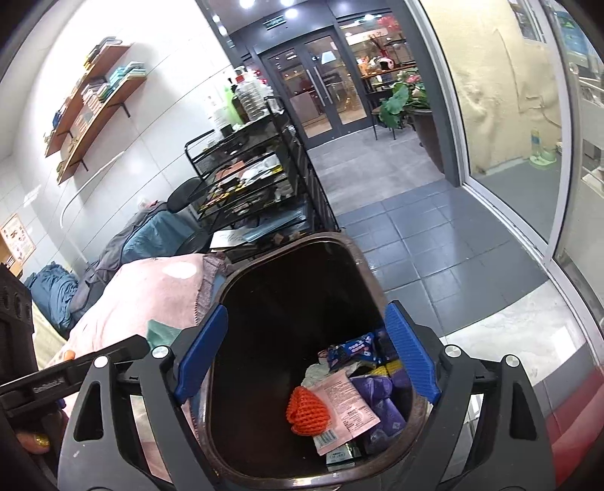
The spot at (114, 178) appears at a camera distance of 1.229 m.
Weighing the spot at (415, 232) against the spot at (393, 389) for camera distance, the nearer is the spot at (393, 389).
The range from the camera to the spot at (369, 215) is 1.530 m.
The spot at (464, 172) appears at a camera distance of 1.176 m.
The spot at (355, 114) appears at a camera distance of 3.706 m.
Looking through the camera, the spot at (211, 381) is about 0.203 m away.
